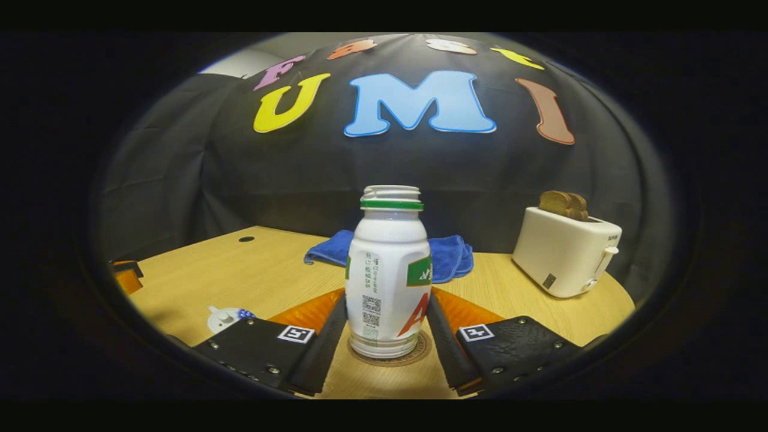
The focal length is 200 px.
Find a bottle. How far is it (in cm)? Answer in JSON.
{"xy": [387, 285], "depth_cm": 10.7}
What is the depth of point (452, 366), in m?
0.07
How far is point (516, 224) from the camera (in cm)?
38.7
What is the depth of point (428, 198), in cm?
43.7
